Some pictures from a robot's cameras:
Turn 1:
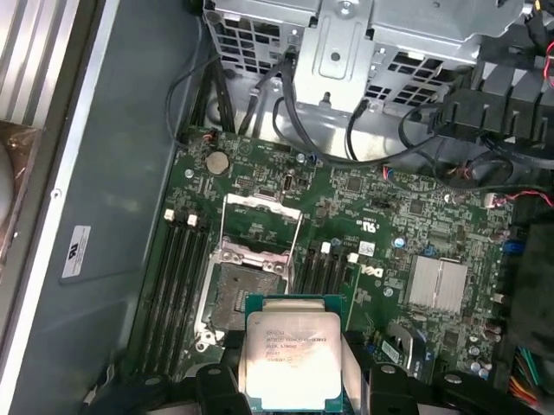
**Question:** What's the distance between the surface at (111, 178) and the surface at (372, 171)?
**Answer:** Estimated: 0.210 metres.

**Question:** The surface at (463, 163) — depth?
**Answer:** Roughly 0.293 metres.

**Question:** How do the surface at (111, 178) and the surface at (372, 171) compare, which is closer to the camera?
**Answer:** The surface at (111, 178) is nearer the lens.

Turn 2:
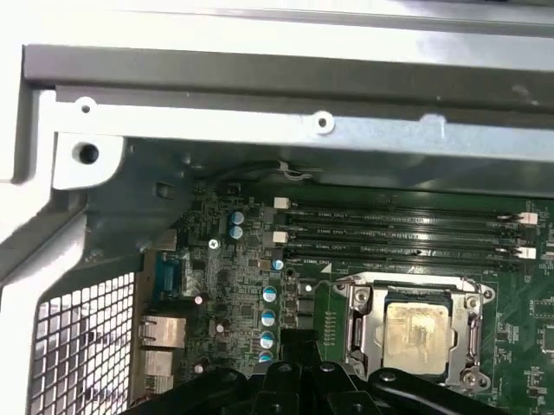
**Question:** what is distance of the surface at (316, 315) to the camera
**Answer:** 0.218 metres from the camera.

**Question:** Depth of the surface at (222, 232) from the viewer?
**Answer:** It's 0.219 metres away.

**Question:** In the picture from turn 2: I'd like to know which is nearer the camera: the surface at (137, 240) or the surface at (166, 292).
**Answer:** That's the surface at (137, 240).

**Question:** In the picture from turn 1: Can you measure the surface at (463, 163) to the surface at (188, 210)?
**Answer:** Straight line: 0.242 metres.

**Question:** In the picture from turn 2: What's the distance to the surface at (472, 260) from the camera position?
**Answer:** Around 0.215 metres.

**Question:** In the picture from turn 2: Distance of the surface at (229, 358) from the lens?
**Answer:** 0.217 metres, roughly.

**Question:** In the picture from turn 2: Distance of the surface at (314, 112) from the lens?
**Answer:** Looks like 0.071 metres.

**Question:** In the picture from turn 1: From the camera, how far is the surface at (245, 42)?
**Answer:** The camera is 0.272 metres from the surface at (245, 42).

